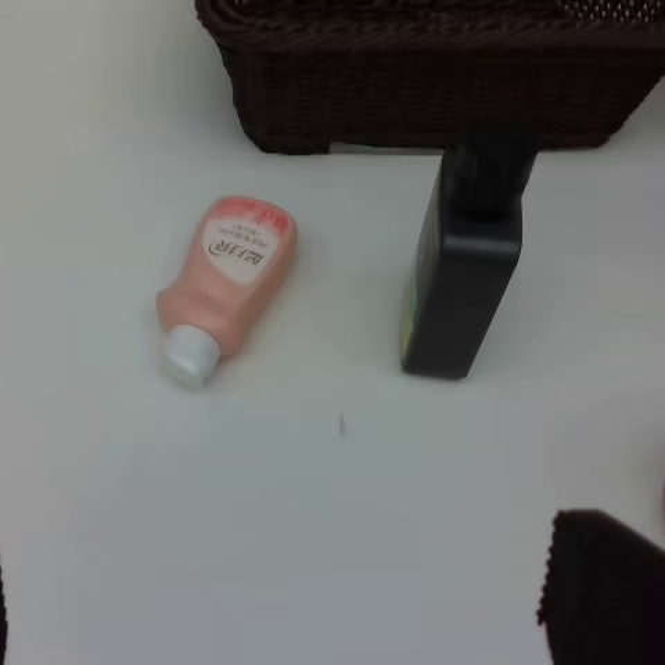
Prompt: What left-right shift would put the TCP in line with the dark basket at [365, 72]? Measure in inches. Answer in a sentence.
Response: I need to move sideways to line up with the dark basket at [365, 72], and the move is 2.5 inches right.

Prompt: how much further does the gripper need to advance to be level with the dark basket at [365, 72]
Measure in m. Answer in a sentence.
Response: The along-axis distance from the fingertips to the dark basket at [365, 72] works out to 0.386 metres.

